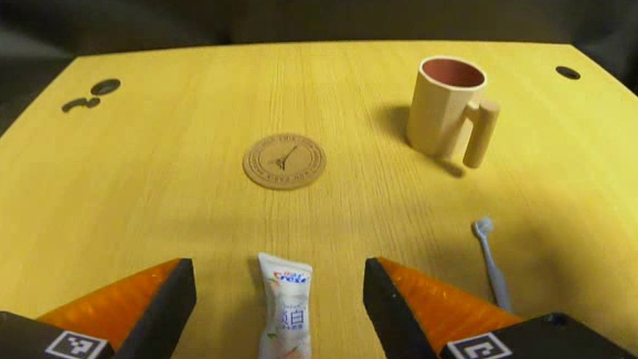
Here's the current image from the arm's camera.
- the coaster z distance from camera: 380mm
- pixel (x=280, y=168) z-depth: 373mm
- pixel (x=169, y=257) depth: 293mm
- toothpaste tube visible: yes
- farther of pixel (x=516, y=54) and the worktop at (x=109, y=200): pixel (x=516, y=54)
